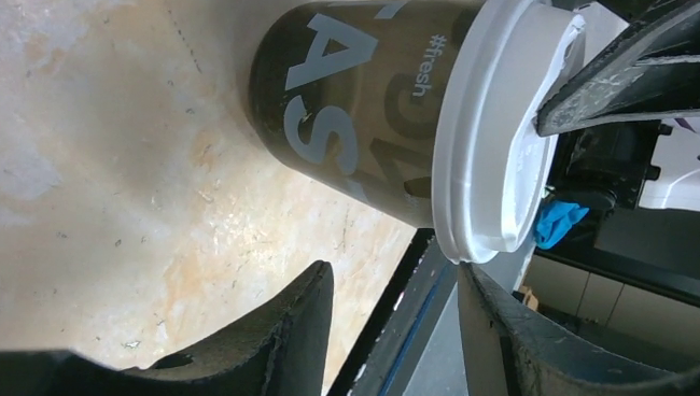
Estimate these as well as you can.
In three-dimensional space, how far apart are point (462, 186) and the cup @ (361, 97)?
About 42 mm, straight-line.

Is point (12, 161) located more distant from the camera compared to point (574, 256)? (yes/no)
No

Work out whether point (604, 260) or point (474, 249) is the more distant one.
Point (604, 260) is the more distant one.

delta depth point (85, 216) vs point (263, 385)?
Just about 68 mm.

